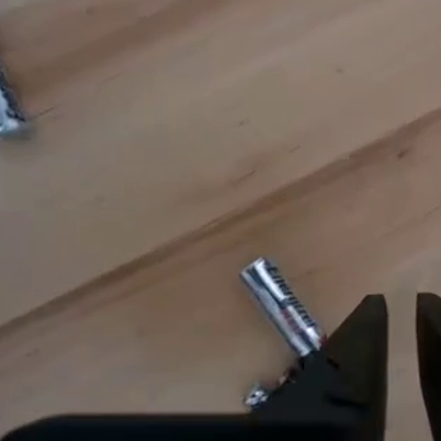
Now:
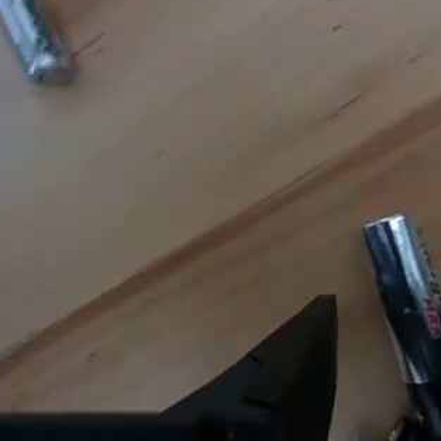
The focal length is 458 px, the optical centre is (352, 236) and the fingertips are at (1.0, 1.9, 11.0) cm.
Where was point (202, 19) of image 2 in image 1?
[141, 106]
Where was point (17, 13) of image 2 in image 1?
out of view
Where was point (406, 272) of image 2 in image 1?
[272, 292]
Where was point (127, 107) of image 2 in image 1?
[75, 162]
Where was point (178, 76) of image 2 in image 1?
[118, 144]
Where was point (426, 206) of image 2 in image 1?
[288, 248]
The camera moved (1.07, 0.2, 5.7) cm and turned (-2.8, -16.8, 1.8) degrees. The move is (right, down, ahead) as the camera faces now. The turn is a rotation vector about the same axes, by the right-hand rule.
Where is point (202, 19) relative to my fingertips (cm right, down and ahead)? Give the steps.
Same point in image 1: (141, 106)
Lens distortion: small
Corrected for the turn = (141, 106) rotated by (2.8, 16.8, -1.8) degrees = (282, 98)
Shift in x = 282 - 202 = 80 px
Pixels from centre = 282 - 352 = -70 px
Depth = (focal length · move right - pixels from centre · move ahead) / shift = (458 · 1.07 - (-70) · 5.7) / 80 = (490.06 - (-399)) / 80 = 889.06 / 80 = 11.1 cm
Right of the camera = (x - centre x) · depth / focal length = (202 - 352) · 11.1 / 458 = -3.6 cm
Down from the camera = (y - centre y) · depth / focal length = (19 - 236) · 11.1 / 458 = -5.3 cm
From the fingertips = (right, down, depth) - fingertips = (-3.6, -5.3, 11.1) - (1.0, 1.9, 11.0) = (-4.6, -7.2, 0.1) cm
Between the fingers? no
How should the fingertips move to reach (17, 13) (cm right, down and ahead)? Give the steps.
Same point in image 1: out of view, so can't triangulate
Depth ≈ 10.7 cm
Right of the camera = (x - centre x) · depth / focal length = (17 - 352) · 10.7 / 458 = -7.8 cm
Down from the camera = (y - centre y) · depth / focal length = (13 - 236) · 10.7 / 458 = -5.2 cm
From the fingertips = (right, down, depth) - fingertips = (-7.8, -5.2, 10.7) - (1.0, 1.9, 11.0) = (-8.8, -7.1, -0.3) cm
Between the fingers? no
